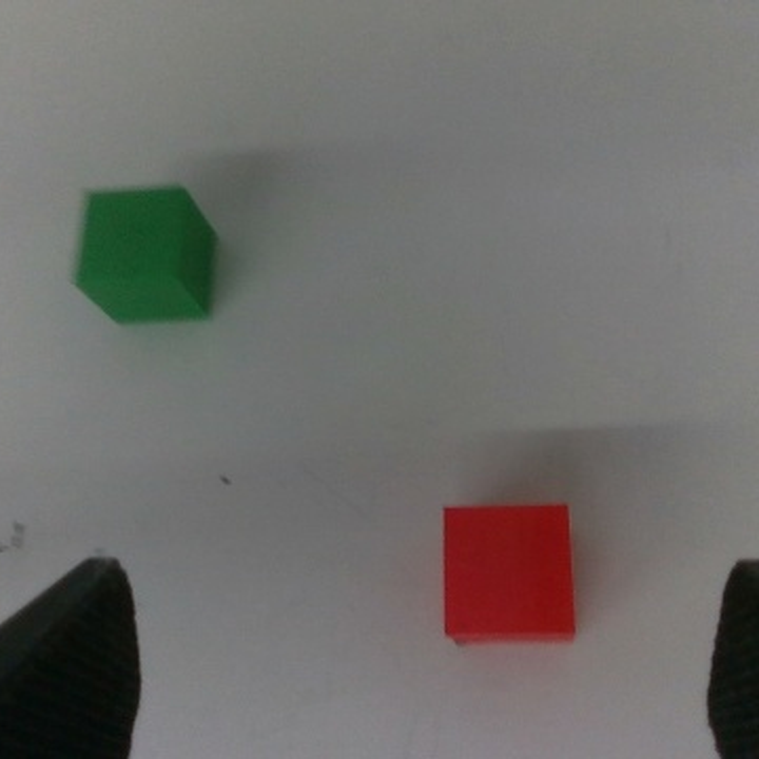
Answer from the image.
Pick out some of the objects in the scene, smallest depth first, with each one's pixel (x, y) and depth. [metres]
- red cube: [509, 574]; 0.368 m
- green cube: [146, 256]; 0.447 m

